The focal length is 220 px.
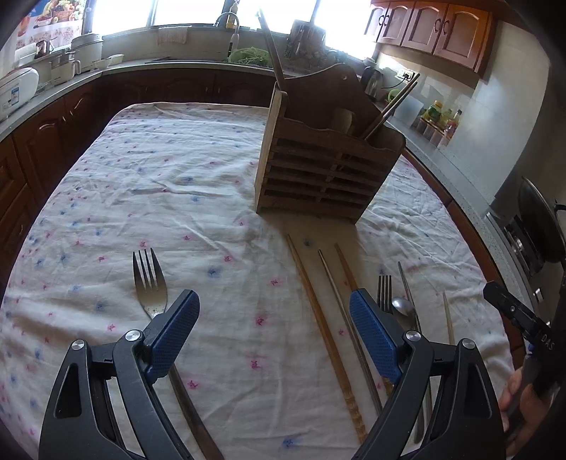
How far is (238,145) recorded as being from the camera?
349mm

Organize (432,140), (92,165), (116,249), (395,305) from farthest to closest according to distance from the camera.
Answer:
(432,140) > (92,165) > (395,305) > (116,249)

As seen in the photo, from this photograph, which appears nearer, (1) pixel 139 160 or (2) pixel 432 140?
(1) pixel 139 160

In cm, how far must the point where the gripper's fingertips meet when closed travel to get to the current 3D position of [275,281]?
7.1

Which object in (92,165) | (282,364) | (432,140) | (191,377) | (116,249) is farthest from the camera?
(432,140)

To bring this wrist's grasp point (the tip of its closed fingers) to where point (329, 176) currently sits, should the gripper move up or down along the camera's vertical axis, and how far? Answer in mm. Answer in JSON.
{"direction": "up", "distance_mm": 96}

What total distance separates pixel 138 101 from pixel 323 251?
1308 mm

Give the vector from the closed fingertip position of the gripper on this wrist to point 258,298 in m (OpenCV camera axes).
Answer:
(-0.012, 0.023, 0.055)

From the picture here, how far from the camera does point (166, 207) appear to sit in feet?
0.742

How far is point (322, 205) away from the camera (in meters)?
0.260

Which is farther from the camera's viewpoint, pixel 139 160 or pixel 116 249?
pixel 139 160

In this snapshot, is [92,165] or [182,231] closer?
[182,231]

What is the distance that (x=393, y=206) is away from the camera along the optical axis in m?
0.348

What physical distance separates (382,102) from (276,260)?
1.445m

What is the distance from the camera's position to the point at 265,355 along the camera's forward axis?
152 mm

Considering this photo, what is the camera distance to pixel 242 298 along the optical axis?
0.181m

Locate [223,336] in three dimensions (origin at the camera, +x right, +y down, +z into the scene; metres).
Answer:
(-0.038, 0.082, 0.155)

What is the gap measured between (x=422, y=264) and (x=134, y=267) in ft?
1.180

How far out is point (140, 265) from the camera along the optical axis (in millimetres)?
167

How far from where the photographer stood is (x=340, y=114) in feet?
0.655

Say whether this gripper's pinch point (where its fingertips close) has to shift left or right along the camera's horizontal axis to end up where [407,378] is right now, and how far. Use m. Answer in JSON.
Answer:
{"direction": "right", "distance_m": 0.042}

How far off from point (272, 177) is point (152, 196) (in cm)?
14.4

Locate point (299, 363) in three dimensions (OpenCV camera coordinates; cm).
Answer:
(2.2, 10.6, 15.3)

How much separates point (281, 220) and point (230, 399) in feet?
0.635

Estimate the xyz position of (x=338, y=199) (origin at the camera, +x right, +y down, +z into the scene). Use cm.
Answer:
(8.0, -4.0, 25.3)

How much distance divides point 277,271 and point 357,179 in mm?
137

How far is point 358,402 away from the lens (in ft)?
0.438
